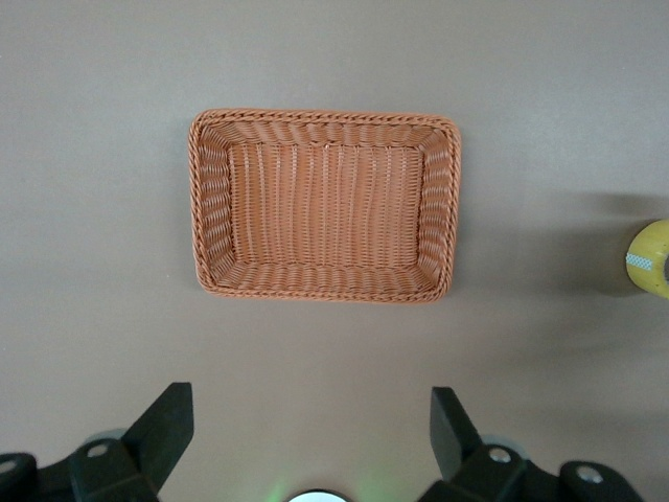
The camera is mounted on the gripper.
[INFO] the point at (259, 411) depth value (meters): 0.650
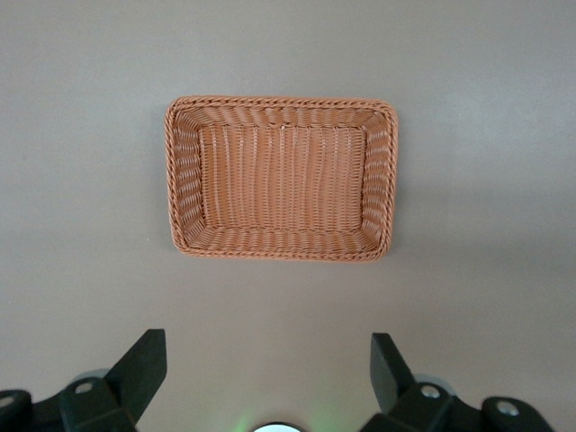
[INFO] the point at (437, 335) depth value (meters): 0.634
